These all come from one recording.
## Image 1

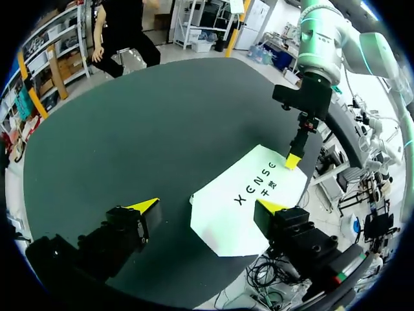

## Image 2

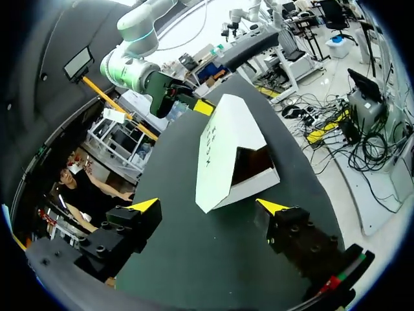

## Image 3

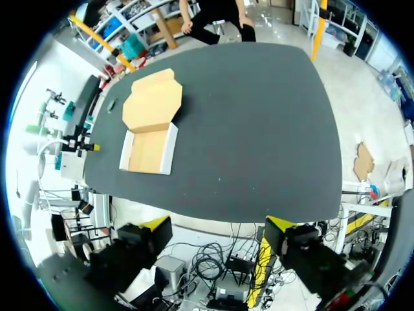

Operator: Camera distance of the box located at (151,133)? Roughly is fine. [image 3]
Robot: 410 mm
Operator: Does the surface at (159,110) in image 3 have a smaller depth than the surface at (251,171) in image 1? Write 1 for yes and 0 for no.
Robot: 0
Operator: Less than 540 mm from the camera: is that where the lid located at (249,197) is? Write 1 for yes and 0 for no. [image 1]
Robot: 1
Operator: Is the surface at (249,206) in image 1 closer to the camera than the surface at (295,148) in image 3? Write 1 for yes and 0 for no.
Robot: 1
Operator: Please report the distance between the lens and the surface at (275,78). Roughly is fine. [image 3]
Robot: 346 mm
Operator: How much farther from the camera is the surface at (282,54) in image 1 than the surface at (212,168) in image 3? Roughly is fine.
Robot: 2553 mm
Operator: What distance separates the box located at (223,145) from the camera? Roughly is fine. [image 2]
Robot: 182 mm
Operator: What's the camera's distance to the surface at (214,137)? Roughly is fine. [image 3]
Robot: 358 mm
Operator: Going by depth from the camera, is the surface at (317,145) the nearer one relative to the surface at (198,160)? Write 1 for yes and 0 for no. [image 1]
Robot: 0
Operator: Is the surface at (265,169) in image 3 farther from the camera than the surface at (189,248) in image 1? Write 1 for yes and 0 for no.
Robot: 1
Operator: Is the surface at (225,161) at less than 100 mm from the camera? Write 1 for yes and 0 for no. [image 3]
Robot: 0
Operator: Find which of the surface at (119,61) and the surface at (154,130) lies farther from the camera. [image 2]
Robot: The surface at (154,130)
